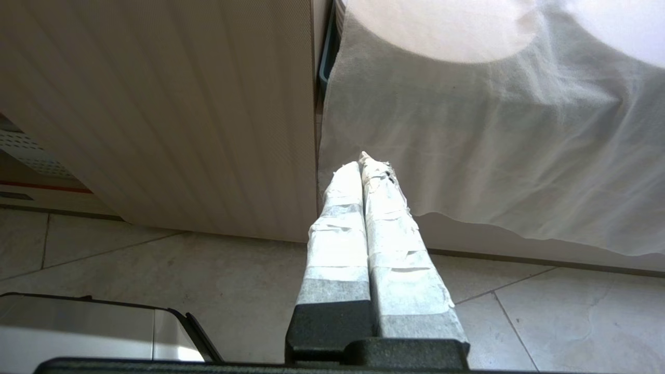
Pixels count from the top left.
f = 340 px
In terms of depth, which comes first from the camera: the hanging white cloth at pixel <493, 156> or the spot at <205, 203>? It looks like the hanging white cloth at pixel <493, 156> is nearer.
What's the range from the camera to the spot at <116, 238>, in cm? Around 73.2 cm.
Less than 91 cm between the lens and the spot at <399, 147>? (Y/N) Y.
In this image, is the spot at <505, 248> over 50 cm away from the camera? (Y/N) Y.
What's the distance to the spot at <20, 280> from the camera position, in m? Depth: 0.680 m.
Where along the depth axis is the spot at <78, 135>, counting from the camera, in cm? The camera is 44.8 cm from the spot at <78, 135>.
